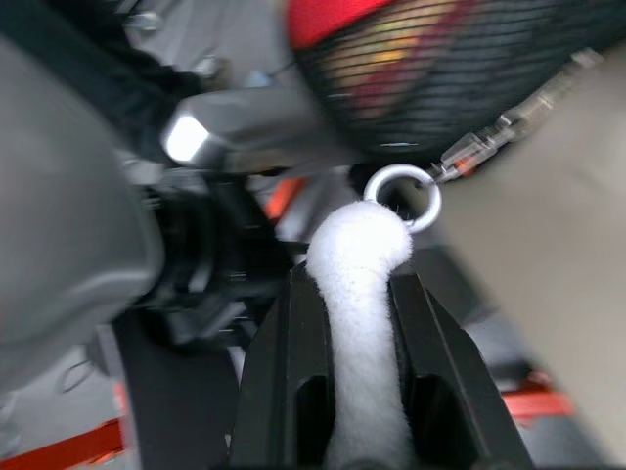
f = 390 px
Which is further into the scene, the spot at (488, 60) or the spot at (385, 351)?
the spot at (488, 60)

What is the depth value of the spot at (432, 61)?
16 cm

Give me the direct distance from the spot at (493, 57) to the spot at (334, 391).
14 cm

